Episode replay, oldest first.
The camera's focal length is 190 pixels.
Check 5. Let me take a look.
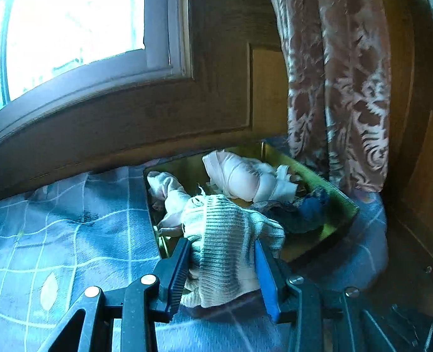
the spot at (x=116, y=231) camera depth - 0.282 metres
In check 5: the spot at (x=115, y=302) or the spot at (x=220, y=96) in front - the spot at (x=115, y=302)
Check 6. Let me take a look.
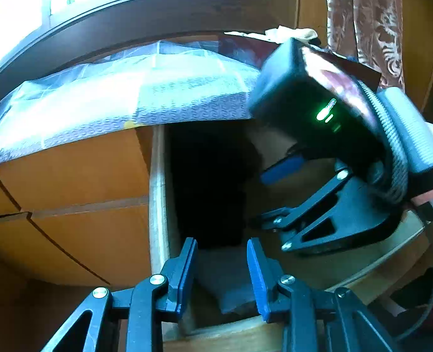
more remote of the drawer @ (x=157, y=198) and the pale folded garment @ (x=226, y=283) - the pale folded garment
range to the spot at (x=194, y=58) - 0.273 metres
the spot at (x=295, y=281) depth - 0.070 metres
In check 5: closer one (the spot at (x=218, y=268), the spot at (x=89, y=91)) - the spot at (x=218, y=268)
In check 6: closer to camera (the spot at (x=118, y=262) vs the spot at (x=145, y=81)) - the spot at (x=145, y=81)
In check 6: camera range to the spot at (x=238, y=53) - 0.303 metres
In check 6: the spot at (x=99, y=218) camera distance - 0.313 metres
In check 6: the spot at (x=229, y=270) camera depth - 0.187 metres
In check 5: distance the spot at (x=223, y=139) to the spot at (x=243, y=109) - 0.095 metres
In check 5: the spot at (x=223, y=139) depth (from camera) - 0.506 metres
